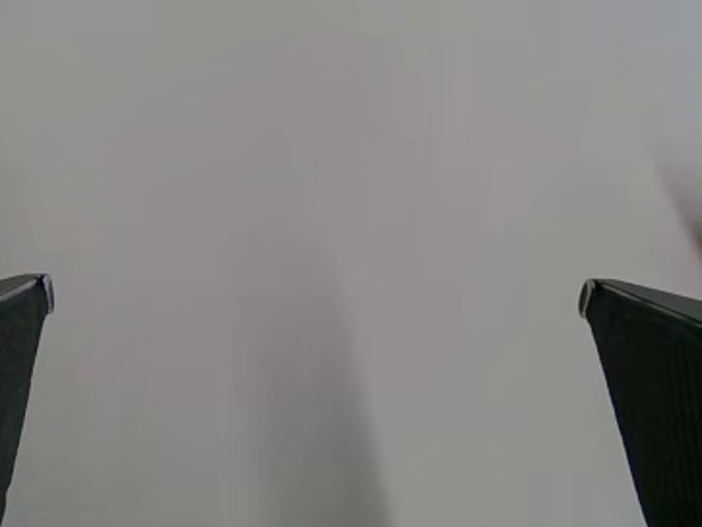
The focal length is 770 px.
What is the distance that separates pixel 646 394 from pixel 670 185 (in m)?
0.151

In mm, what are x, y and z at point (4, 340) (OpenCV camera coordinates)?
(-38, 8, 81)

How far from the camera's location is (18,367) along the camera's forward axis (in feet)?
0.281

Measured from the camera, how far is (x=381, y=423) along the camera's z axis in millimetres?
147

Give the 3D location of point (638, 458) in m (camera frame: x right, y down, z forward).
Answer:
(0.032, 0.022, 0.091)

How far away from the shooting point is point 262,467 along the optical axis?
0.135m

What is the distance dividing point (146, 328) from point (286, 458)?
0.117 ft

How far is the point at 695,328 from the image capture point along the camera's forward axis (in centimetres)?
8.0

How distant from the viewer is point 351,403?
0.486ft

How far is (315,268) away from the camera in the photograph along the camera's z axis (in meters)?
0.166

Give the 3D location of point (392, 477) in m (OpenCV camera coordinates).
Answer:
(0.007, 0.039, 0.141)

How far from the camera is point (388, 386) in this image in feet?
0.501

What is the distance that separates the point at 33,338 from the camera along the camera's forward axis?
0.092 meters

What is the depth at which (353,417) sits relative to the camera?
0.480ft
